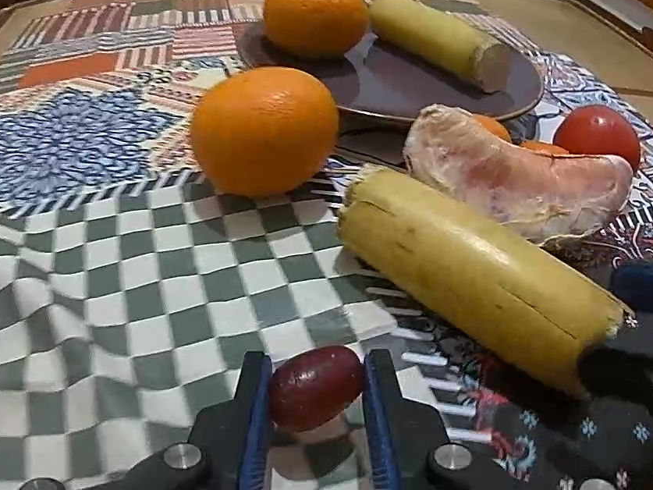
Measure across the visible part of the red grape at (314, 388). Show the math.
True size ≈ 1.9 cm
Endpoints: (298, 354), (330, 421)
Size in pixels = sqrt((330 - 298)^2 + (421 - 354)^2) = 74 px
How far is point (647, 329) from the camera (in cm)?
10.6
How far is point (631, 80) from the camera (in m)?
0.927
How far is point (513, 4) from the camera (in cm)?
121.7
